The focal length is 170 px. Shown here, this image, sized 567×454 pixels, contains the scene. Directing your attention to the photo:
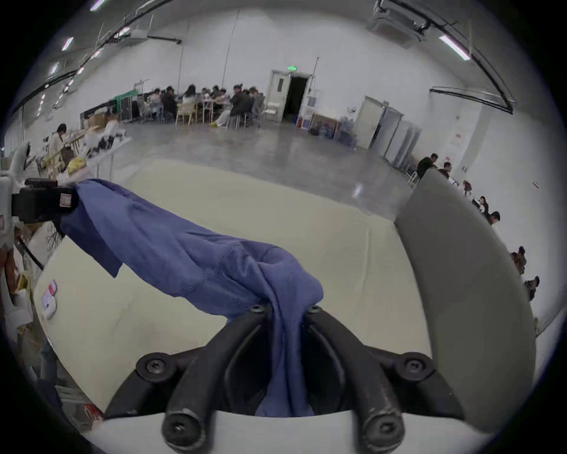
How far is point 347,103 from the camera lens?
4.64 meters

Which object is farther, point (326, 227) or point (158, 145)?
point (158, 145)

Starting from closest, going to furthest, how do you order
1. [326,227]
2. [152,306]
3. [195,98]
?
[152,306]
[326,227]
[195,98]

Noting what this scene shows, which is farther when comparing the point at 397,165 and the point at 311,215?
the point at 397,165

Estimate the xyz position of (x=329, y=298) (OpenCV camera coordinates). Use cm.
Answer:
(16.8, 26.3, 56.6)

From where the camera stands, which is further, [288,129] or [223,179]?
[288,129]

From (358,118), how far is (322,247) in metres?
6.43

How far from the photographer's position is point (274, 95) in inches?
196.41

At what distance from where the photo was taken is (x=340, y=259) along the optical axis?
0.71m

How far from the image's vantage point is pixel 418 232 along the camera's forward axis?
30.54 inches

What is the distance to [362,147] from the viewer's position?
5.71 meters

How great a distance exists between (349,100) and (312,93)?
1.35 meters

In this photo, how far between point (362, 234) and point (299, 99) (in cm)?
650.5

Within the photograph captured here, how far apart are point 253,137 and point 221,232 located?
3478 mm

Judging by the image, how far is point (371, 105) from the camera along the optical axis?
451.2cm

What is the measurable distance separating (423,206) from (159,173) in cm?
173.5

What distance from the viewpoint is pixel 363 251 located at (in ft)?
2.57

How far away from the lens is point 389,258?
2.573 feet

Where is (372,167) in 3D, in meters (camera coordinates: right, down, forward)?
(2.461, -1.640, 4.027)

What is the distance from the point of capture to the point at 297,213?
0.90 m

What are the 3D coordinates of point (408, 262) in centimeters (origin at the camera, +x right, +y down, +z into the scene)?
(73.0, 20.6, 79.1)

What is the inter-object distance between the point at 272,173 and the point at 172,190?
1614mm

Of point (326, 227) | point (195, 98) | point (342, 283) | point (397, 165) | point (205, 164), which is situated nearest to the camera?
point (342, 283)
